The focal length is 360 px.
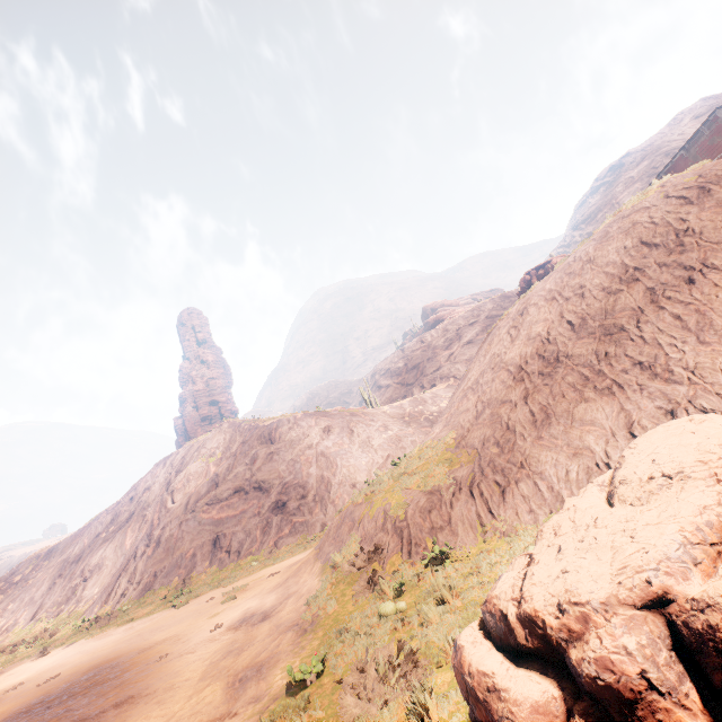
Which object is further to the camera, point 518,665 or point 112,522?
point 112,522

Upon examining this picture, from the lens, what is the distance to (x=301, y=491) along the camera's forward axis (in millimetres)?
25531

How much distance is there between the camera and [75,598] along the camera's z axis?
33.3 metres

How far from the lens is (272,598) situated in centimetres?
1225

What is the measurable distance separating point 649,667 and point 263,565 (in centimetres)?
2134

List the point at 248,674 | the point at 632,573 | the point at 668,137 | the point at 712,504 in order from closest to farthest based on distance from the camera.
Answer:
the point at 632,573
the point at 712,504
the point at 248,674
the point at 668,137

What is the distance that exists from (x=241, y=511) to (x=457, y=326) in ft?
137

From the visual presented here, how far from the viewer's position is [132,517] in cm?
4006

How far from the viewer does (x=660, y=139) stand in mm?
58969

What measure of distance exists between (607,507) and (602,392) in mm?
7547

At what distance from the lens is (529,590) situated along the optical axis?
9.75ft

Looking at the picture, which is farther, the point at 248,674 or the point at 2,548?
the point at 2,548

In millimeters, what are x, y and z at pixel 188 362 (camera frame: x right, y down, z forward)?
(-32168, 316, 67500)

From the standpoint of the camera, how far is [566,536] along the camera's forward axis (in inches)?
131

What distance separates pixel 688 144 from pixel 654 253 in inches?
815

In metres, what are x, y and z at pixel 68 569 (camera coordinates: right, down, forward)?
(-31.27, 22.23, 38.56)

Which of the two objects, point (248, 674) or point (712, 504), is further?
point (248, 674)

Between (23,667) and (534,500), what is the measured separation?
25290mm

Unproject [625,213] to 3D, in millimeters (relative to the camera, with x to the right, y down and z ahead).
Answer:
(9567, -5324, 13055)

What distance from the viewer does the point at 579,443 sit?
927 cm

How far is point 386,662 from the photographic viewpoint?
5.16 m

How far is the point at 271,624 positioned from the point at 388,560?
3.58 metres

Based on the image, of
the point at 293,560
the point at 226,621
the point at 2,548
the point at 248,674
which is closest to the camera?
the point at 248,674
